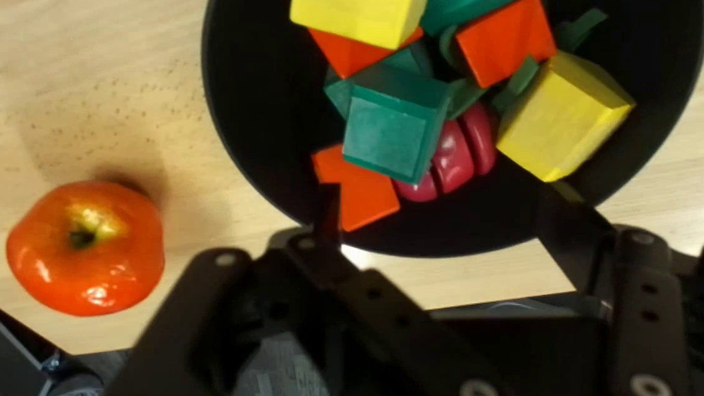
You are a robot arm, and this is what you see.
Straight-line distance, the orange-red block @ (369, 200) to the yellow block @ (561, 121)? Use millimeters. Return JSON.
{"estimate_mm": 81}

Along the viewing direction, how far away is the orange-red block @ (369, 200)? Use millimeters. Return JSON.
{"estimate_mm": 197}

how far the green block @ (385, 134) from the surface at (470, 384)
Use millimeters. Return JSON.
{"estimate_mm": 110}

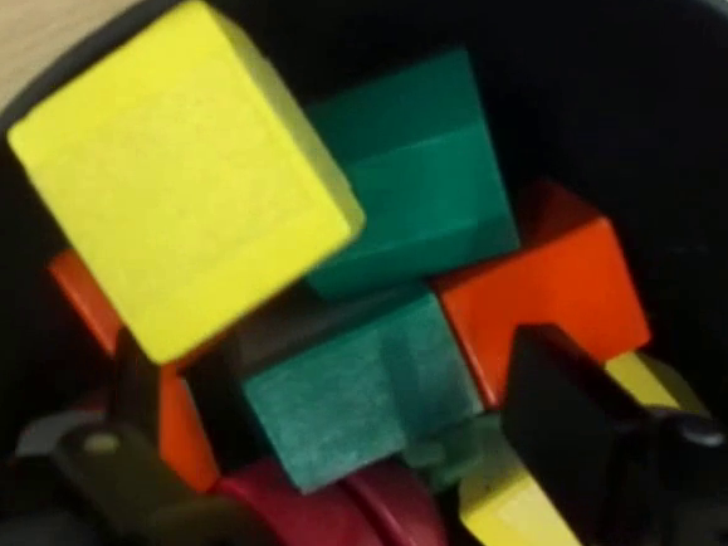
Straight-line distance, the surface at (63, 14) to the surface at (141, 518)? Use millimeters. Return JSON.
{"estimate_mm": 125}

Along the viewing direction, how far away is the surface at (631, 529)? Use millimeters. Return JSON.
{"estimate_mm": 137}

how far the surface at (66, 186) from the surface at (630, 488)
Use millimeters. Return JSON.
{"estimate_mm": 90}

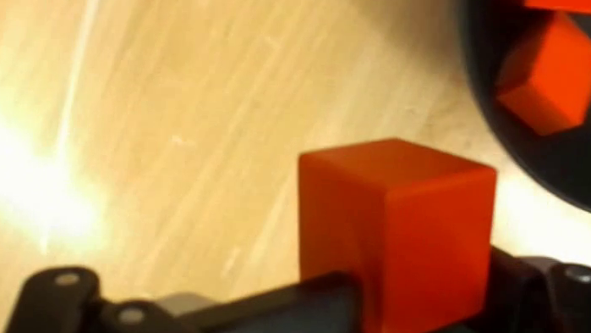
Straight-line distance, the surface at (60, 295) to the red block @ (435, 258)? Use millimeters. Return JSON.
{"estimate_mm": 75}

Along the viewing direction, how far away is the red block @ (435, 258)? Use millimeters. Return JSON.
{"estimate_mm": 131}

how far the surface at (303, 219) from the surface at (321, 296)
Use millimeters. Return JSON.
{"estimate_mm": 38}

